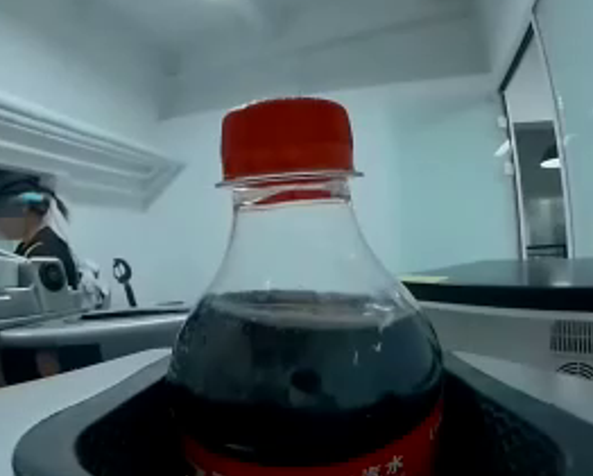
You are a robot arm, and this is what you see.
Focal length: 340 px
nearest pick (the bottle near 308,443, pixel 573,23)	the bottle near 308,443
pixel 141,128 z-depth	290 centimeters
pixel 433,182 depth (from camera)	220 centimeters
